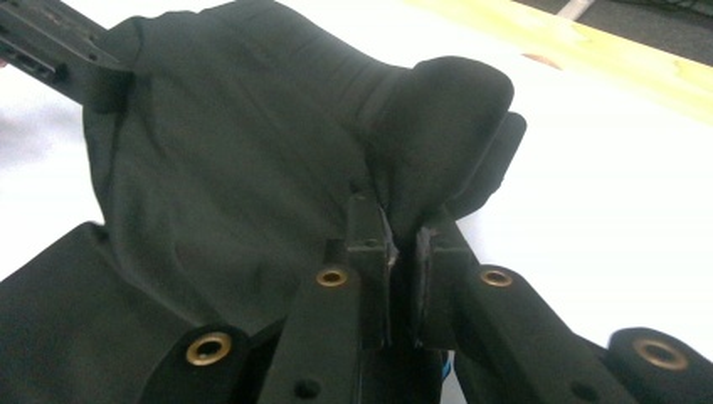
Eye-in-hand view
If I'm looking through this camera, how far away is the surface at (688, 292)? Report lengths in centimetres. 16.1 centimetres
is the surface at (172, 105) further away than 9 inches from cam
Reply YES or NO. NO
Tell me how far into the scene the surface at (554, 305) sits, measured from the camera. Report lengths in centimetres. 16.1 centimetres
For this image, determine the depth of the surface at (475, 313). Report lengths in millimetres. 63 millimetres
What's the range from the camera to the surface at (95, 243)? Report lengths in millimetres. 173 millimetres
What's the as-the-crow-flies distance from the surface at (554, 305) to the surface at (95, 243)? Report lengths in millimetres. 214 millimetres
